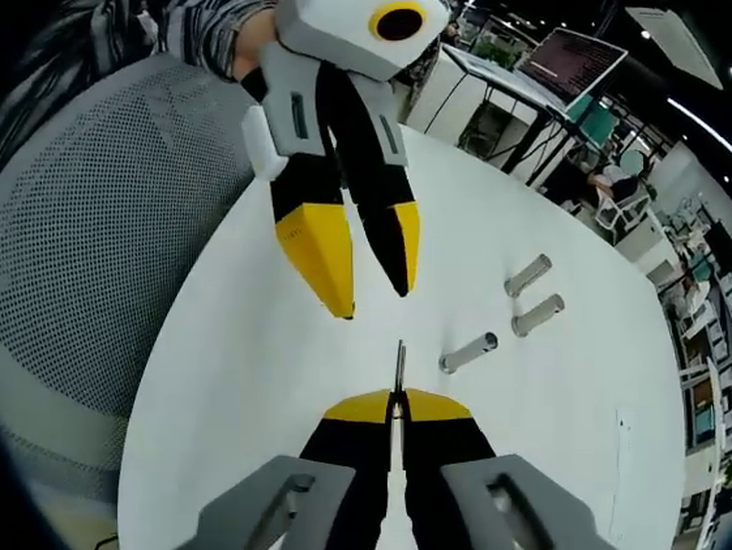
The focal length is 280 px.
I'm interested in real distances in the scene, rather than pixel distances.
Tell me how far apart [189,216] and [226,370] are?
0.506 feet

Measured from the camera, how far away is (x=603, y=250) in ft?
1.63

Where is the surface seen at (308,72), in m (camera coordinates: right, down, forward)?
(-0.029, -0.095, 0.103)

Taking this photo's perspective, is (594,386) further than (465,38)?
No

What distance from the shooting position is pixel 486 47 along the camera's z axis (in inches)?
82.26

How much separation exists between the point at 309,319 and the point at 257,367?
0.06m

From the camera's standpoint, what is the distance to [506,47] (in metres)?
1.96

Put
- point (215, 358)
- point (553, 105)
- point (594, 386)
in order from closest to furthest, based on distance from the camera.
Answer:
point (215, 358) → point (594, 386) → point (553, 105)

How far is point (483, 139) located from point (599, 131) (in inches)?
47.66

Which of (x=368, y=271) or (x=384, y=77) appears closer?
(x=384, y=77)

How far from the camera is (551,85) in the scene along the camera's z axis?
0.42 m

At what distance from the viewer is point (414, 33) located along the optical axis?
94 mm

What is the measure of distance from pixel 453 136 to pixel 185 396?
2.05 meters

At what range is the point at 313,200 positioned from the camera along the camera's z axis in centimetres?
10.2

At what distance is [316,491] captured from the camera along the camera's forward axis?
0.150ft

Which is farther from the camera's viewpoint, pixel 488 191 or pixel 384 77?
pixel 488 191

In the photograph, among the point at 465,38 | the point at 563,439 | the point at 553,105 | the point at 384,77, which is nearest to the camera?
the point at 384,77

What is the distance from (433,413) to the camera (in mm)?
88

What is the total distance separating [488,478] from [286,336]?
0.593 ft

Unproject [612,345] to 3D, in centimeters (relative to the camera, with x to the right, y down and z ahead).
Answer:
(41.7, 12.5, 32.0)

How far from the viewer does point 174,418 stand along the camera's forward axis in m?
0.14

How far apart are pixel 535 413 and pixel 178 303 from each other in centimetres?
34.9

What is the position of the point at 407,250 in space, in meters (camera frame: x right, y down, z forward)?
(0.020, -0.012, 0.132)
